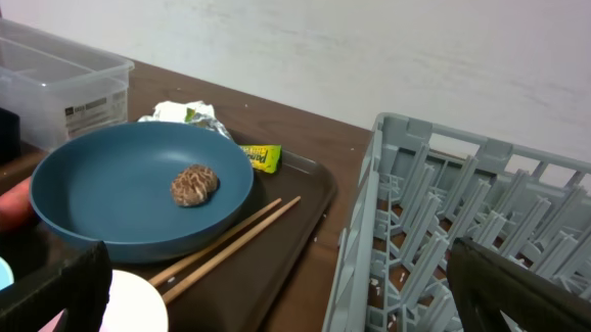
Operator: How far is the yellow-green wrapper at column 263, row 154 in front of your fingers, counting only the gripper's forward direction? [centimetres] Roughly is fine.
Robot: 34 centimetres along the approach axis.
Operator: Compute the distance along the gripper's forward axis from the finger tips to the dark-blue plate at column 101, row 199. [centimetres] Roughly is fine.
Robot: Around 22 centimetres to go.
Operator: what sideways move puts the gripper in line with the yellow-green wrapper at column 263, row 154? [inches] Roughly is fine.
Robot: It comes to 1 inch to the left.
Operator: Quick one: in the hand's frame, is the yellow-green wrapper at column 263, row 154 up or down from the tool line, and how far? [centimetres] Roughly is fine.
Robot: Shift 13 centimetres down.
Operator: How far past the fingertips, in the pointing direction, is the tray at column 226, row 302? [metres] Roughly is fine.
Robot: Roughly 0.12 metres.
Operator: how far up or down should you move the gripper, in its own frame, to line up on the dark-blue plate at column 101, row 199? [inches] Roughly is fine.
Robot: Move the gripper 5 inches down.
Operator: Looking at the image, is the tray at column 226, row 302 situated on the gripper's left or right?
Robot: Confirmed: left.
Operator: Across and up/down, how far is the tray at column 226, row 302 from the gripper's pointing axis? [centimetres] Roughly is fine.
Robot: It's 4 centimetres to the left and 16 centimetres down in the gripper's frame.
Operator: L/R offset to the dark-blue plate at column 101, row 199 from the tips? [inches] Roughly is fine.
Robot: From here, 7 inches to the left.
